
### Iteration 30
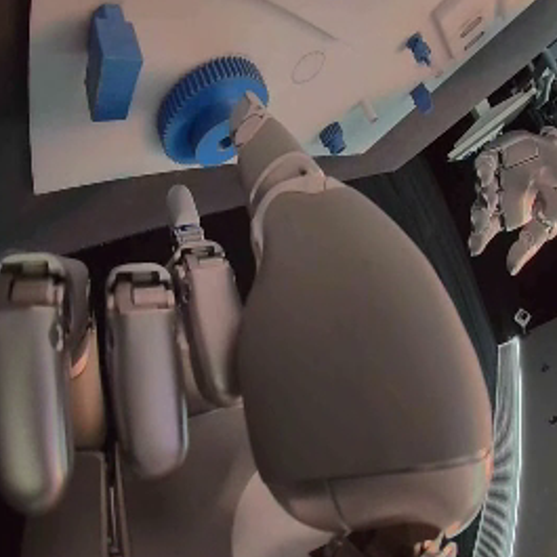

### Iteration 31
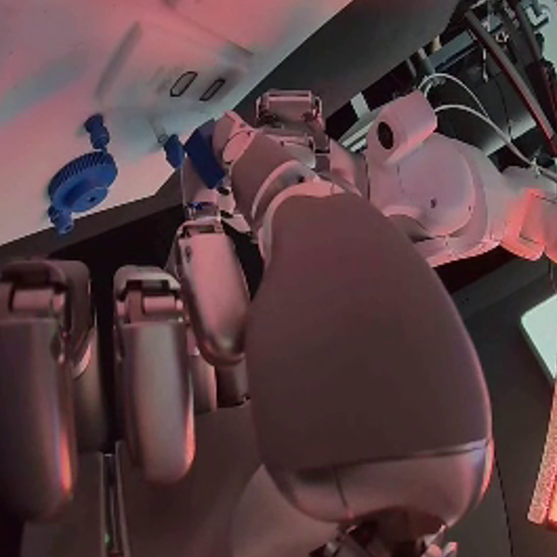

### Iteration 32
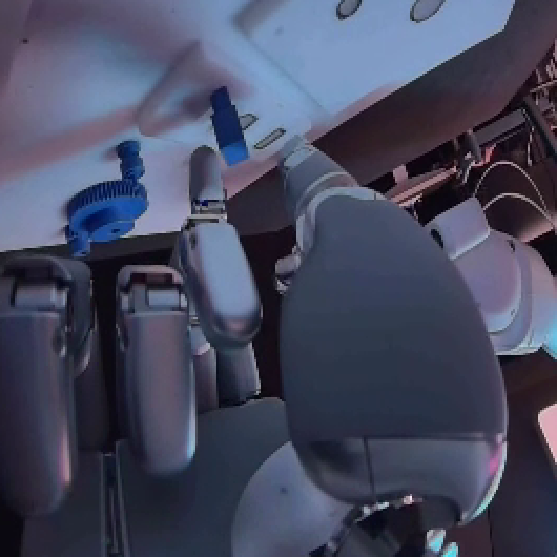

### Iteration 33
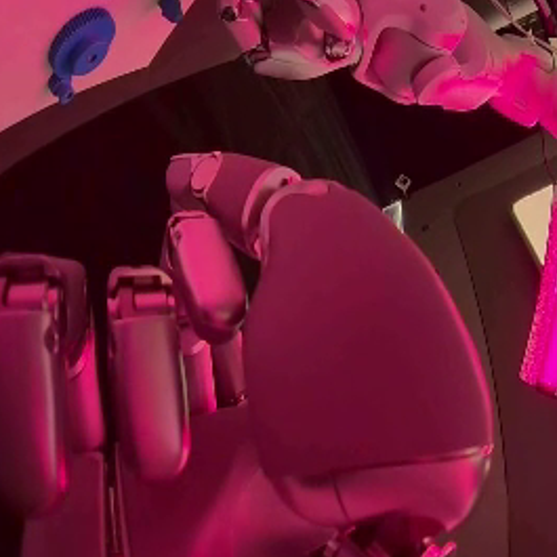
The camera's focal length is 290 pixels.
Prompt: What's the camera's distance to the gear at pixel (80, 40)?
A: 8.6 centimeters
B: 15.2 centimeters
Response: B

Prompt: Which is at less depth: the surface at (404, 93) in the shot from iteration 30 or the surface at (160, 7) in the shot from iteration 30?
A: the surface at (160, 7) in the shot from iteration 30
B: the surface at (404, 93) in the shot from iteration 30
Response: A

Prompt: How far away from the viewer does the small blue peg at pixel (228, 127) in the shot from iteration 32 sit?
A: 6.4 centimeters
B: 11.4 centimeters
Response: B

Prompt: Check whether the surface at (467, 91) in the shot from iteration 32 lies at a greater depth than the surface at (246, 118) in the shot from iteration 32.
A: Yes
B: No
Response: A

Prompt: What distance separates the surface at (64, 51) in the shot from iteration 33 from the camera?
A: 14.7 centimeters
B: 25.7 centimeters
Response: A

